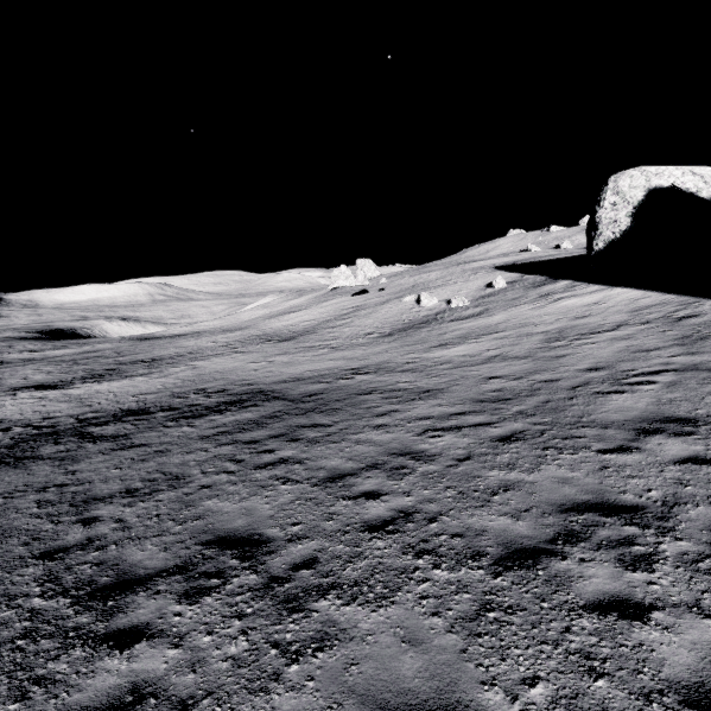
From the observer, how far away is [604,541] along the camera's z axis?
5114 mm

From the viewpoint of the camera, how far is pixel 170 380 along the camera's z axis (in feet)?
87.2

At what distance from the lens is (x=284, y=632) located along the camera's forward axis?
4416 millimetres

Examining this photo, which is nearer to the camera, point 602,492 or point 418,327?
point 602,492

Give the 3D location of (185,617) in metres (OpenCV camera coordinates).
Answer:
(-2.18, 3.38, 4.85)

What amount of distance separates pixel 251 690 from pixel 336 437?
6986mm

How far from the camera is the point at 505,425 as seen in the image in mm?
9533

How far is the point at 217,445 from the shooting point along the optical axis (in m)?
11.5

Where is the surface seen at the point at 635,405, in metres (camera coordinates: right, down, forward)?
(7.02, 1.27, 9.43)

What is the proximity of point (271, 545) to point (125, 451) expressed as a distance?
28.2 feet

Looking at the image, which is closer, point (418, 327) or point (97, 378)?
point (418, 327)

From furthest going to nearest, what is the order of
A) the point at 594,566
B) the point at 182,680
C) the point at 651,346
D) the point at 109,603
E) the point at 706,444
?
the point at 651,346
the point at 706,444
the point at 109,603
the point at 594,566
the point at 182,680

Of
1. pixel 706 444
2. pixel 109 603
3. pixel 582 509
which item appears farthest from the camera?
pixel 706 444

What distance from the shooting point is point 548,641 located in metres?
3.83

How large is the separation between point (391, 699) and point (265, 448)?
777 centimetres

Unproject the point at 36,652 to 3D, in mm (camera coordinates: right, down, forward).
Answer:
(-3868, 3603, 4588)

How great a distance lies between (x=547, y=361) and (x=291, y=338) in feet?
89.8

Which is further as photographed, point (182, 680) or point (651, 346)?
point (651, 346)

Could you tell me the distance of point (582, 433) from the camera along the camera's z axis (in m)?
8.38

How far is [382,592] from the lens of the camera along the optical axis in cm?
478

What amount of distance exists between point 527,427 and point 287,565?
6445 mm

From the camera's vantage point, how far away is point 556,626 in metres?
3.99

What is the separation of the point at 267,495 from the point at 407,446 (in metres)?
3.46
